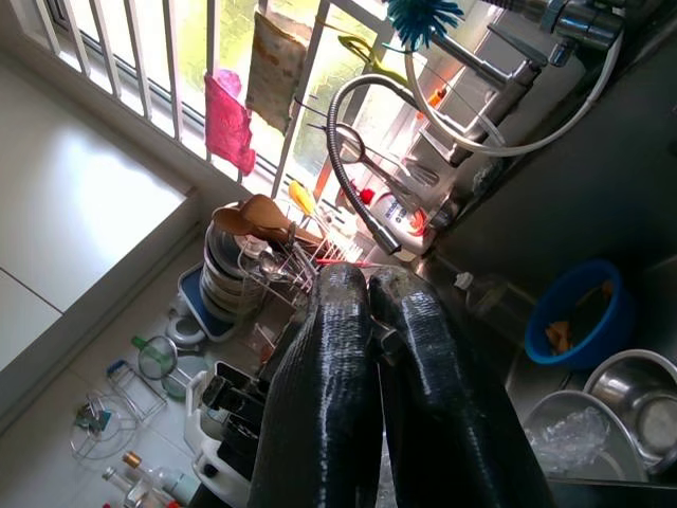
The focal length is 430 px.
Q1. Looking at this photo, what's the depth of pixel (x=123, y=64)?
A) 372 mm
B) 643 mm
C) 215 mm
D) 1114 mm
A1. D

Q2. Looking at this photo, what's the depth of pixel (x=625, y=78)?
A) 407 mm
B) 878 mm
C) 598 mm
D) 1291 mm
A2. A

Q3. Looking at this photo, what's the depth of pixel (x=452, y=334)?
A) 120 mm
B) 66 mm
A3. B

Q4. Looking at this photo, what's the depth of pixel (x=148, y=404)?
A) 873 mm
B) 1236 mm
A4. B

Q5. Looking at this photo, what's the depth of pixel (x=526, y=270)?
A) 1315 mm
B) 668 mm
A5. B

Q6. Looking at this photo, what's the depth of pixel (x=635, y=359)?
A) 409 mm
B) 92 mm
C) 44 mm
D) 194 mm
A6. A

